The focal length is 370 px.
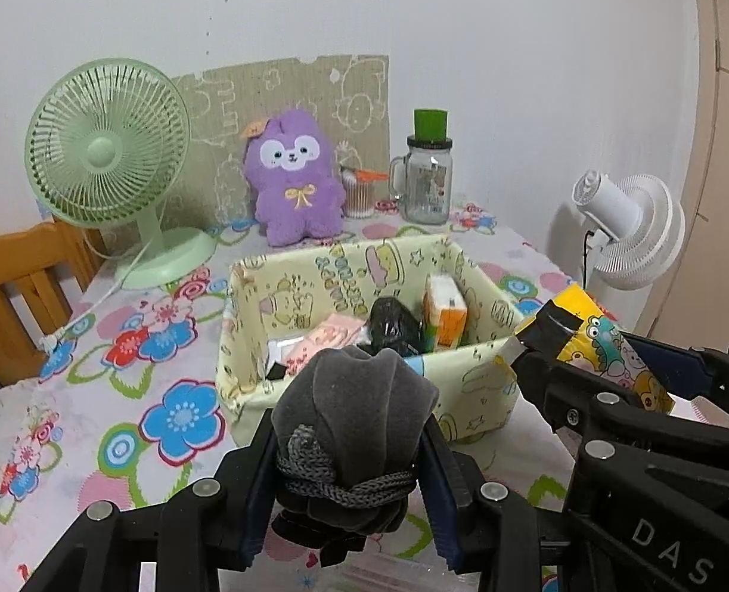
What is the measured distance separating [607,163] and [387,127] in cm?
63.3

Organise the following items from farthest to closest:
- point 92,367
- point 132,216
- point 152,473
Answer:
point 132,216
point 92,367
point 152,473

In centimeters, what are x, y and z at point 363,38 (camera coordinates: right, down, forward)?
(0.5, -44.4, 51.7)

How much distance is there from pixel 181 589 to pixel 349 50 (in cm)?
67.4

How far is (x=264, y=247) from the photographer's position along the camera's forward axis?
1.776 ft

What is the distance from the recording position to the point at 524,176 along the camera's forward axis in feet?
2.443

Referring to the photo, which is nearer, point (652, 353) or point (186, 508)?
point (186, 508)

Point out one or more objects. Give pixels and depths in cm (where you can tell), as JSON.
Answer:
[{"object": "orange-and-white tissue pack", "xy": [444, 313], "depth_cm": 26.7}, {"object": "open fabric storage box", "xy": [480, 385], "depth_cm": 21.9}, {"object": "pink pack", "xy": [325, 340]}]

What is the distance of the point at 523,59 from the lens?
0.592 meters

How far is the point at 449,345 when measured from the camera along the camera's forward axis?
0.281 m

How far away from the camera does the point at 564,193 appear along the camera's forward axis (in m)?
0.797

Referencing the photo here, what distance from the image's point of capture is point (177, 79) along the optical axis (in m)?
0.468

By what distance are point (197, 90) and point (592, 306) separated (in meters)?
0.616

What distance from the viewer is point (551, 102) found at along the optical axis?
0.658 metres

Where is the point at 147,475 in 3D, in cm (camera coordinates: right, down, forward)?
(-17.1, 13.9, 22.7)

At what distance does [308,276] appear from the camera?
315mm

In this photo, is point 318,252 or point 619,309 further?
point 619,309
